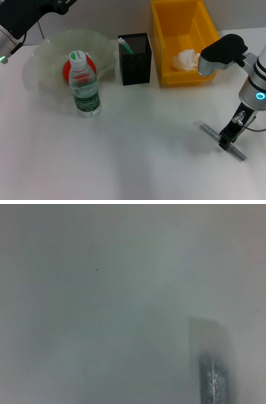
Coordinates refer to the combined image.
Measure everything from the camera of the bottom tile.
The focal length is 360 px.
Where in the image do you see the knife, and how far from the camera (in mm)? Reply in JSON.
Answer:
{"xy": [215, 398], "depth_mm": 189}

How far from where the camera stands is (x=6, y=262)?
0.20 meters

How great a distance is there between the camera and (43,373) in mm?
194

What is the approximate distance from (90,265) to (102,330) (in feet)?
0.11

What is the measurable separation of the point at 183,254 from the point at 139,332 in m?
0.05

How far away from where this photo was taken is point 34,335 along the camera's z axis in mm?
195

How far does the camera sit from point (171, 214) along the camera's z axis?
0.19m

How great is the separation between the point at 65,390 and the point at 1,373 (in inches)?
1.41

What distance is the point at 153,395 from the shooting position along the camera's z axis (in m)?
0.19

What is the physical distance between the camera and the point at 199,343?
0.19 metres

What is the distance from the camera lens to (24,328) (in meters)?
0.20

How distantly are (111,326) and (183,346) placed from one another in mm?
40

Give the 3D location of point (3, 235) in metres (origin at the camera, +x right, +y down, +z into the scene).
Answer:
(-0.069, -0.037, 0.197)

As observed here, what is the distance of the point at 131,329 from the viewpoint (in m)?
0.19

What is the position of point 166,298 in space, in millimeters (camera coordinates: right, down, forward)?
(18, -3, 192)
